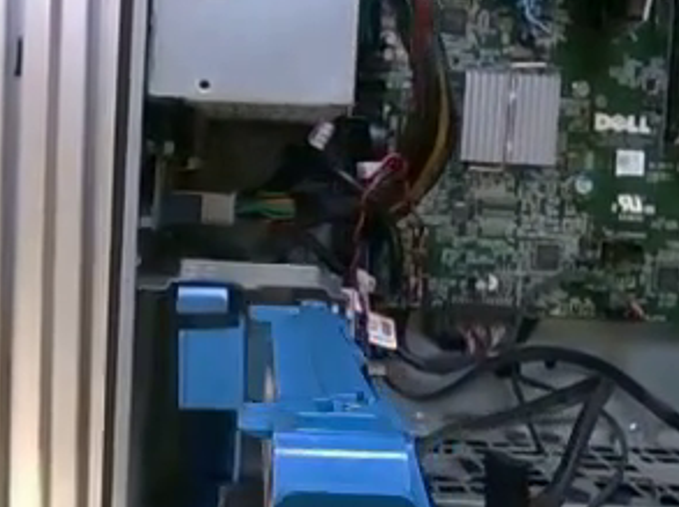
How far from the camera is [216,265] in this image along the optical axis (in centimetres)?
28.9

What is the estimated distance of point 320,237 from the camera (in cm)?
37.7

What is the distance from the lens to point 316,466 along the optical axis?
11.3 cm

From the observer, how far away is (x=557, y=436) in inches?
17.72

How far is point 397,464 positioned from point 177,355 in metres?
0.184

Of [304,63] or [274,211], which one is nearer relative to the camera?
[304,63]

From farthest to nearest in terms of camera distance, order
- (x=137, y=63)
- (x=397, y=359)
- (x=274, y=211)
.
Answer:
1. (x=397, y=359)
2. (x=274, y=211)
3. (x=137, y=63)

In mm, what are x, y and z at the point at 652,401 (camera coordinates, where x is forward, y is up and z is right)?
(446, -70, 147)

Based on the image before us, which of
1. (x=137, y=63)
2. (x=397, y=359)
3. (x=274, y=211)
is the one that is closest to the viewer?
(x=137, y=63)

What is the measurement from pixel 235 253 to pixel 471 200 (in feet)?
0.454

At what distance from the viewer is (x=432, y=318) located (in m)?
0.438

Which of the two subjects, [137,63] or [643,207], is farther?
[643,207]

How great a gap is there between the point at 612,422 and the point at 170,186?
0.260m

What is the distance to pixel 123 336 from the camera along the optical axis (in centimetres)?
27.2

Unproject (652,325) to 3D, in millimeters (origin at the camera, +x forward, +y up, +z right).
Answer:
(453, -34, 150)

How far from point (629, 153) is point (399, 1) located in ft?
0.474

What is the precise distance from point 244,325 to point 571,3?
23.6cm

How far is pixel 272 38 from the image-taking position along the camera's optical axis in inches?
10.74

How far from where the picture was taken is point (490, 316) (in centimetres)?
43.6

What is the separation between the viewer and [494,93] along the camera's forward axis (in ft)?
1.380

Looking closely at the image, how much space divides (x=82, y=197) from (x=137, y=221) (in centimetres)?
18.2

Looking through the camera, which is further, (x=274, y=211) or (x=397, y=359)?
(x=397, y=359)

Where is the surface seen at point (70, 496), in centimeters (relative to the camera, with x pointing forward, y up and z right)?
(45.0, -12.3, -13.6)
